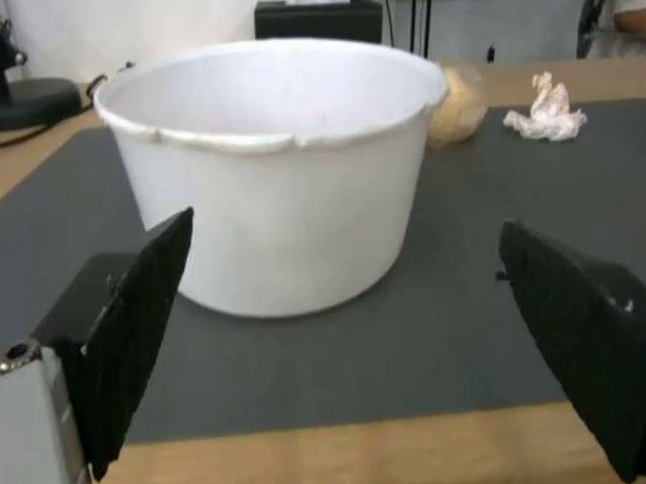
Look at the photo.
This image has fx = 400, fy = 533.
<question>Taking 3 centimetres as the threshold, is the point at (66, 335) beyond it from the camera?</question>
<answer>yes</answer>
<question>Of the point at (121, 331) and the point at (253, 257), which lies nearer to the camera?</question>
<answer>the point at (121, 331)</answer>
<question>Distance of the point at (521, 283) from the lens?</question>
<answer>11.4 centimetres</answer>
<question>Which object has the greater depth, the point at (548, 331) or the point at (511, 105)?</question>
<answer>the point at (511, 105)</answer>
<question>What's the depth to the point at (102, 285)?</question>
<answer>8.8 centimetres</answer>
